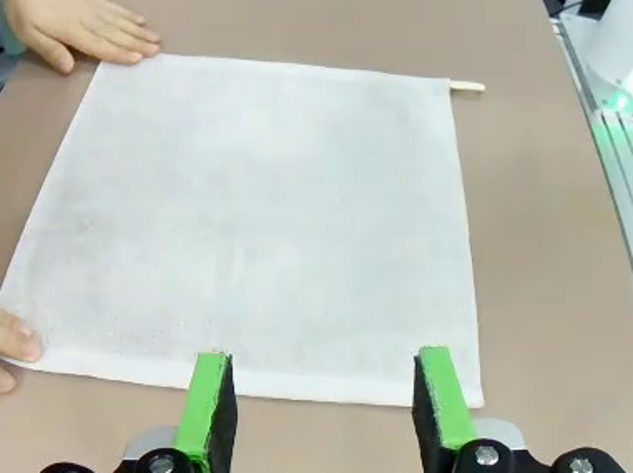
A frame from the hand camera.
- From the cream towel at 260,211, how far is pixel 331,273, in m? Digits only.
= 0.078
- If I'm looking through this camera, how far away is the cream towel at 260,211, in m? Digits only.
= 0.476
- Depth estimate for pixel 107,351, please. I need it in m. Digits only.
= 0.397
- depth of pixel 55,329
I need it in m. Digits only.
= 0.402
